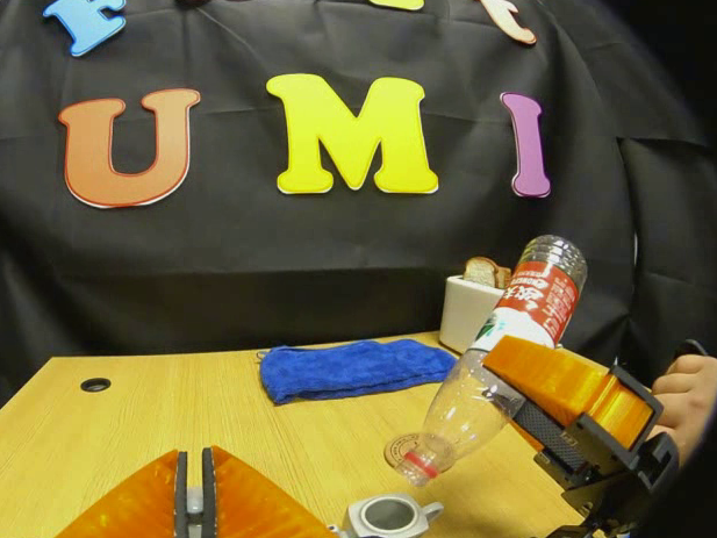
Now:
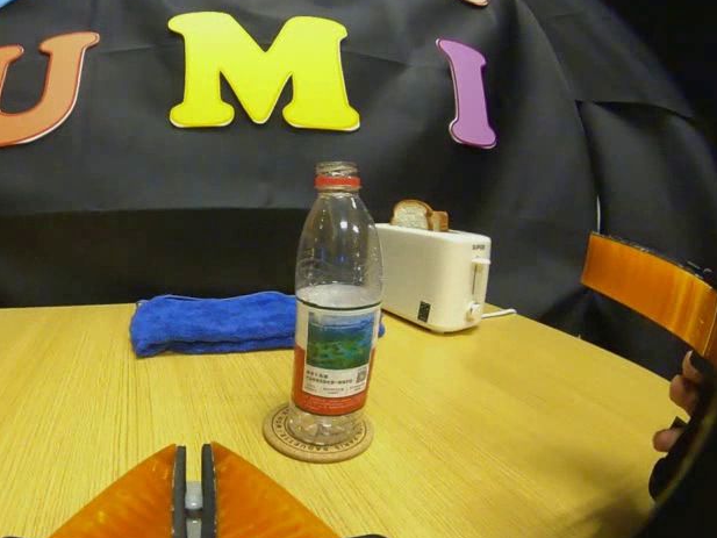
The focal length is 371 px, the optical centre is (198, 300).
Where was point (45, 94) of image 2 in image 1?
[158, 155]
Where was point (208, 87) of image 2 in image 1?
[309, 154]
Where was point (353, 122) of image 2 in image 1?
[433, 185]
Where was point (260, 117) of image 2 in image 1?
[356, 184]
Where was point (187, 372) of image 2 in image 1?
[319, 418]
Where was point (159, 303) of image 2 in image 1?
[280, 356]
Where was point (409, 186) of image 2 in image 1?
[477, 241]
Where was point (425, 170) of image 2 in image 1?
[491, 223]
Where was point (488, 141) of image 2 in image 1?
[544, 190]
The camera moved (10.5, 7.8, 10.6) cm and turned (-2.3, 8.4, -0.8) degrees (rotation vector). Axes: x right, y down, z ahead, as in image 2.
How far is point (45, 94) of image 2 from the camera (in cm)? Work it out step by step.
Same point in image 1: (158, 155)
Lens distortion: too large to triangulate
Depth by eye ≈ 53.4 cm
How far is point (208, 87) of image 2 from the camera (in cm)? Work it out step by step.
Same point in image 1: (309, 154)
Lens distortion: too large to triangulate
Depth by eye ≈ 54.0 cm
